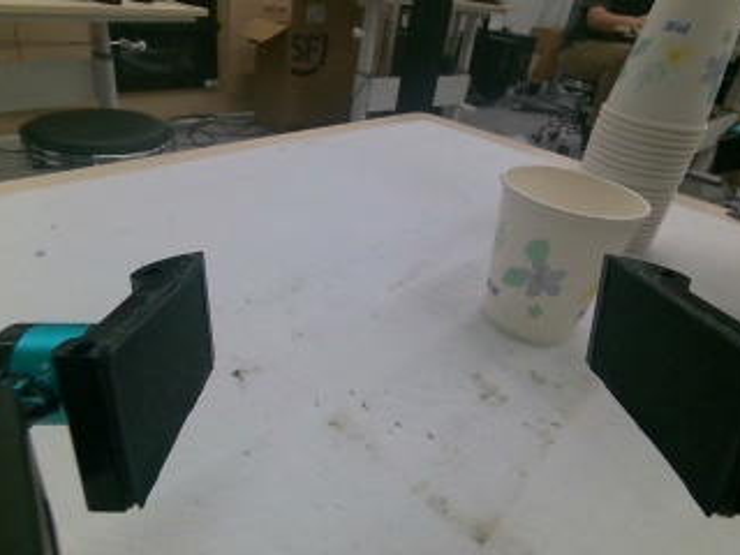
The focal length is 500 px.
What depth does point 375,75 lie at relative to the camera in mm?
2241

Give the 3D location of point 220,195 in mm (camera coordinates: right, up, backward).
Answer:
(-116, 64, -387)

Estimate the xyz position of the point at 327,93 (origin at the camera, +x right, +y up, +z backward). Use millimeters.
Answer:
(-221, 940, -2556)

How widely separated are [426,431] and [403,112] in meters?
1.384

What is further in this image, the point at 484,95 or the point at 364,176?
the point at 484,95

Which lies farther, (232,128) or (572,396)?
(232,128)

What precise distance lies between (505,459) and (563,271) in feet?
0.321

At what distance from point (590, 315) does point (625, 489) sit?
131 millimetres

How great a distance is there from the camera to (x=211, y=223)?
1.134ft

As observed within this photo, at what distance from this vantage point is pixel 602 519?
0.189 meters

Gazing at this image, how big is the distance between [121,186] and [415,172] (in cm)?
26.6

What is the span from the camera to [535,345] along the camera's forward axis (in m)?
0.278

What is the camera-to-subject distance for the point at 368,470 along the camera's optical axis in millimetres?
192

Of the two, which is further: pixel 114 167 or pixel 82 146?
pixel 82 146

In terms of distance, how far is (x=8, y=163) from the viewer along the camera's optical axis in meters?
1.813

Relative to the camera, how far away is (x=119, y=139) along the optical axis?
41.43 inches

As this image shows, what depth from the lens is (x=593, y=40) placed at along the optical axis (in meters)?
2.812
